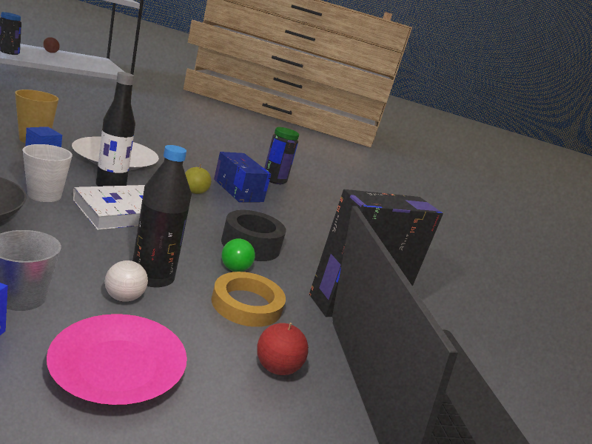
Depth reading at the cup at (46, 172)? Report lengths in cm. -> 86.4
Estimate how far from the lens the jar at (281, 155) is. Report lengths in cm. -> 127.9
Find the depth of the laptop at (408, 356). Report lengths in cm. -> 51.3
